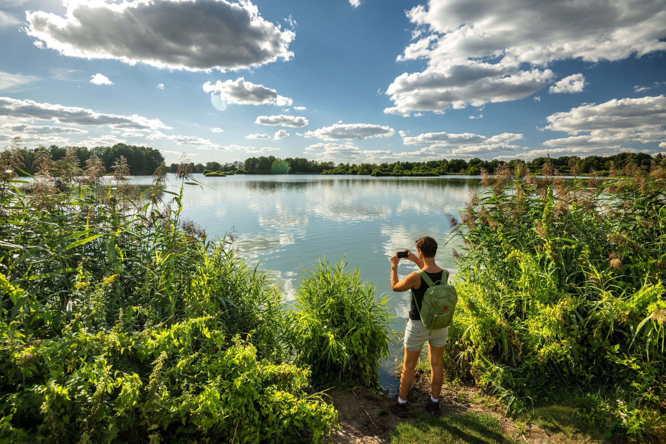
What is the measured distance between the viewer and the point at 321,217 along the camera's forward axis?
68.9 feet

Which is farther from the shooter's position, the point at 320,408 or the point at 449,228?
the point at 449,228

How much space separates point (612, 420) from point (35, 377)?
215 inches

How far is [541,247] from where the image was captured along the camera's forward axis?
488 centimetres

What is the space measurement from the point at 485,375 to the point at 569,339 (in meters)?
1.19

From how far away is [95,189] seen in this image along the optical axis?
486 cm

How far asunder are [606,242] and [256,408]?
221 inches

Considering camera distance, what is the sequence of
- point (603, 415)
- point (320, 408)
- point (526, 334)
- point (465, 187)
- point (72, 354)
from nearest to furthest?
point (72, 354) < point (320, 408) < point (603, 415) < point (526, 334) < point (465, 187)

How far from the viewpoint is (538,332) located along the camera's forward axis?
3.93 m

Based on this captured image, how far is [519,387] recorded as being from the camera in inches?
156

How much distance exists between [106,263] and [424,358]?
18.4ft

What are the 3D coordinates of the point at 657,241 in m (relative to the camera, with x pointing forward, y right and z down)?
(4.46, 4.95, 0.29)

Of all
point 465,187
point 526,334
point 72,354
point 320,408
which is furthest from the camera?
point 465,187

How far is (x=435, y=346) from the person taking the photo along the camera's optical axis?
13.2 feet

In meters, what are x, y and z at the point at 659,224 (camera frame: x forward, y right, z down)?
(4.41, 4.92, 0.03)

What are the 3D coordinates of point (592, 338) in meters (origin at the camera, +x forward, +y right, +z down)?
(3.81, 3.38, 1.52)

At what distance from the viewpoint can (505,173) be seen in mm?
5719

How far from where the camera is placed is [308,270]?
4.66m

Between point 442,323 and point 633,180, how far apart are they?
4283mm

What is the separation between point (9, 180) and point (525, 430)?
264 inches

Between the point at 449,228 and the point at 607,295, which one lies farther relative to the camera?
the point at 449,228

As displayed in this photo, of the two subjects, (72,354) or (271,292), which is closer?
(72,354)

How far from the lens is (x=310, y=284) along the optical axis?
4.82 m
